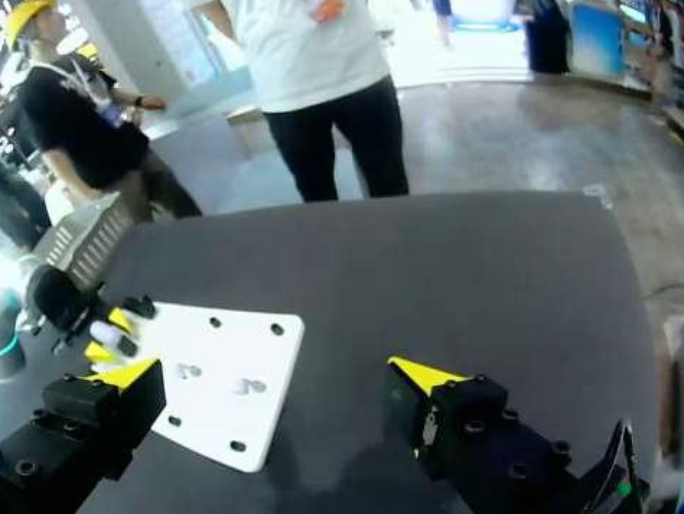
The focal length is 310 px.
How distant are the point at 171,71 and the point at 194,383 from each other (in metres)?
3.565

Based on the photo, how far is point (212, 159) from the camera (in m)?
1.837

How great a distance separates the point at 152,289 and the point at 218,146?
1.805 metres

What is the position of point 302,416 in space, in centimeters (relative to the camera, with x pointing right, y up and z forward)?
(-3.0, -13.8, 23.8)

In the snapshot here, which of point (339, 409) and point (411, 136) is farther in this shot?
point (411, 136)

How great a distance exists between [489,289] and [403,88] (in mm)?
2631

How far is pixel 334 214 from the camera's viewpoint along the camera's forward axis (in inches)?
15.64

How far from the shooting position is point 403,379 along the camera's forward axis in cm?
9.6

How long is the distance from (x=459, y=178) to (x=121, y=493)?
5.431 ft

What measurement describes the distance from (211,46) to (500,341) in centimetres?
367.2

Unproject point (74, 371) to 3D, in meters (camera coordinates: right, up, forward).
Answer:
(-0.407, -0.186, 0.315)

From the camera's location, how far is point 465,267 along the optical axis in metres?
0.295

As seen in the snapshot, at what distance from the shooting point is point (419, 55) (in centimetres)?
267.4

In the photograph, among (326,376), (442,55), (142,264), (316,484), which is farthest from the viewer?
(442,55)

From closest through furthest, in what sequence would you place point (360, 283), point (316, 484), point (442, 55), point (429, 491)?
1. point (429, 491)
2. point (316, 484)
3. point (360, 283)
4. point (442, 55)

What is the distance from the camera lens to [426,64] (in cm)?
254.0

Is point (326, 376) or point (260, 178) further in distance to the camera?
point (260, 178)

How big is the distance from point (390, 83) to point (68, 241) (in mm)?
1026

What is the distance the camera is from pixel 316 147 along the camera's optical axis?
82.8 centimetres

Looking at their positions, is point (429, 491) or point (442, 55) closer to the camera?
point (429, 491)

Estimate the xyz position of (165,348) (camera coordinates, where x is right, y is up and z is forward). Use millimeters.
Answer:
(-207, -112, 309)

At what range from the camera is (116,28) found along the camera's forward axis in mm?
1744

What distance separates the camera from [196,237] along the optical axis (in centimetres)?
44.9
